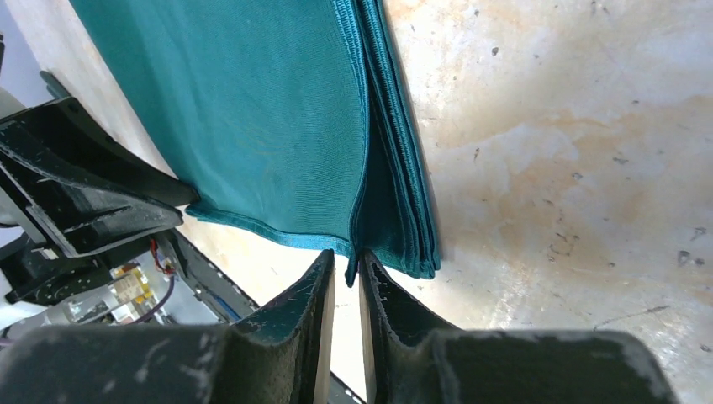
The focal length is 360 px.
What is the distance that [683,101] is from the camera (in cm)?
7.1

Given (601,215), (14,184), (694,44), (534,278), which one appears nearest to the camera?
(694,44)

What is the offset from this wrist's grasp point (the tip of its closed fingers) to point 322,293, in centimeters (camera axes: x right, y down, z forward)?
(-0.5, 0.3, -5.3)

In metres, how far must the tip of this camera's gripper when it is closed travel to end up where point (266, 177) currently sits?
0.08

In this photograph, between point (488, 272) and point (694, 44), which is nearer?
point (694, 44)

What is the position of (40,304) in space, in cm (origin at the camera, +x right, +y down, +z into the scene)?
(-36.4, 11.5, 41.3)

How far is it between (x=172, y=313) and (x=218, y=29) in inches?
30.76

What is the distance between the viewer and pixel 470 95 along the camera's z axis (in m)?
0.10

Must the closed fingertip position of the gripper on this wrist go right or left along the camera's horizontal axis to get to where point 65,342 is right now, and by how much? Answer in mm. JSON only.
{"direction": "left", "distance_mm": 22}

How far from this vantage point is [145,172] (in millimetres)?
288

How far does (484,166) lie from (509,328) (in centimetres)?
6.5

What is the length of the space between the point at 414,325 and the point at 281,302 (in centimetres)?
3.4

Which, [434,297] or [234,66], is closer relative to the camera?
[434,297]

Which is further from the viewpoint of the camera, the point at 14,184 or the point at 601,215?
the point at 14,184

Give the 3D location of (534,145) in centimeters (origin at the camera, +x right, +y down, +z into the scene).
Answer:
(4.7, -1.6, 9.6)

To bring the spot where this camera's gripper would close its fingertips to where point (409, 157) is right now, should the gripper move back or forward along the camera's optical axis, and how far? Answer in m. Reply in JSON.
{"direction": "back", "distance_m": 0.026}

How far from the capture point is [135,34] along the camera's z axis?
236 mm

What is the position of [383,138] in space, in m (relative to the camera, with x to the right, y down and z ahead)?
(0.010, -0.023, 0.128)

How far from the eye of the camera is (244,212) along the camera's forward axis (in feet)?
0.83

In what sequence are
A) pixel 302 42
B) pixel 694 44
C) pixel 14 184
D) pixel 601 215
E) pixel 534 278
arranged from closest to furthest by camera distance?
pixel 694 44 → pixel 601 215 → pixel 534 278 → pixel 302 42 → pixel 14 184

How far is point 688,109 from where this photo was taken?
71mm

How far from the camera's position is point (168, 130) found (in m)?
0.27

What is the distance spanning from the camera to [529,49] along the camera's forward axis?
86 mm

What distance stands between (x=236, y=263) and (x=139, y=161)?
0.12 m

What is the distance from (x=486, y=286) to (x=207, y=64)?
0.17 metres

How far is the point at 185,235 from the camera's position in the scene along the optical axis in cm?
40.9

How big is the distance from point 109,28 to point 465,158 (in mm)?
268
